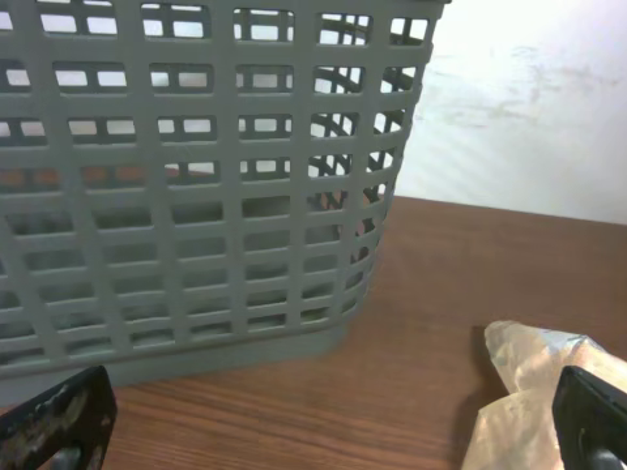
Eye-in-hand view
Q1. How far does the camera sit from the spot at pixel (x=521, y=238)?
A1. Roughly 52 cm

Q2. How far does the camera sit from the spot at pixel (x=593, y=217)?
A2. Roughly 57 cm

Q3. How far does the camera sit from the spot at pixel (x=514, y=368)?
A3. Roughly 28 cm

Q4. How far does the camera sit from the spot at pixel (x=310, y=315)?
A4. Roughly 31 cm

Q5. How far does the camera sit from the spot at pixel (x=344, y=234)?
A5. Roughly 25 cm

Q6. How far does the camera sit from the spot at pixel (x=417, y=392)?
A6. Roughly 31 cm

